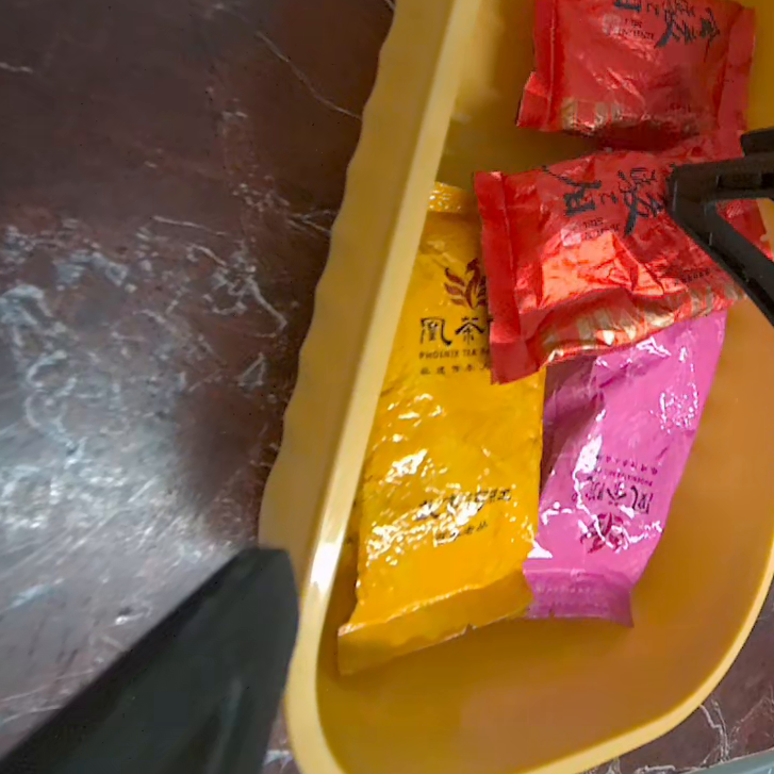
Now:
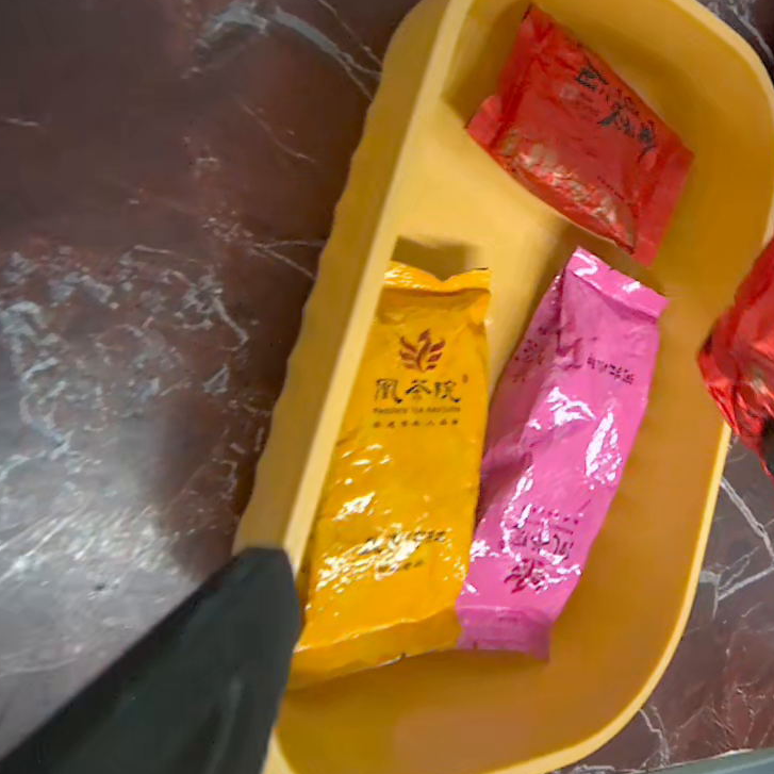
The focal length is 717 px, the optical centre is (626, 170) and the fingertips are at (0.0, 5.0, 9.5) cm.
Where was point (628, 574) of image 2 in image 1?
[710, 530]
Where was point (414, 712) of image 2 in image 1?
[484, 692]
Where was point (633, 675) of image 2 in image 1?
[719, 639]
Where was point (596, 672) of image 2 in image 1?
[680, 637]
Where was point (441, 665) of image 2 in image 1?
[511, 638]
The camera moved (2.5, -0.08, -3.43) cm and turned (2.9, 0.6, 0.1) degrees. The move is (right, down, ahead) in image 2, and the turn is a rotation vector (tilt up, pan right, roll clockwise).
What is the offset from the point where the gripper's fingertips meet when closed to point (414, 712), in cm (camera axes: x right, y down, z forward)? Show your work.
In image 1: (484, 692)
Lens distortion: small
With the camera's turn undone = (484, 692) rotated by (-2.9, -0.6, -0.1) degrees = (471, 751)
Shift in x = 471 - 414 = 57 px
Pixels from centre = 471 - 626 = -155 px
Depth = (focal length * move right - pixels from centre * move ahead) / shift = (717 * 2.5 - (-155) * (-3.43)) / 57 = (1792.5 - 531.65) / 57 = 1260.85 / 57 = 22.1 cm
Right of the camera ≈ -6.6 cm
Down from the camera ≈ 15.7 cm
From the fingertips = (right, down, depth) - fingertips = (-6.6, 15.7, 22.1) - (0.0, 5.0, 9.5) = (-6.6, 10.7, 12.6) cm
Would the fingertips close on that exact spot? no
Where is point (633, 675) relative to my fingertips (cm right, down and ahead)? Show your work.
In image 1: (719, 639)
Lens distortion: small
With the camera's turn undone = (719, 639) rotated by (-2.9, -0.6, -0.1) degrees = (715, 692)
Shift in x = 715 - 633 = 82 px
Pixels from centre = 715 - 626 = 89 px
Depth = (focal length * move right - pixels from centre * move ahead) / shift = (717 * 2.5 - 89 * (-3.43)) / 82 = (1792.5 - (-305.27)) / 82 = 2097.77 / 82 = 25.6 cm
Right of the camera ≈ 0.3 cm
Down from the camera ≈ 16.9 cm
From the fingertips = (right, down, depth) - fingertips = (0.3, 16.9, 25.6) - (0.0, 5.0, 9.5) = (0.3, 11.9, 16.1) cm
Would the fingertips close on that exact spot? no
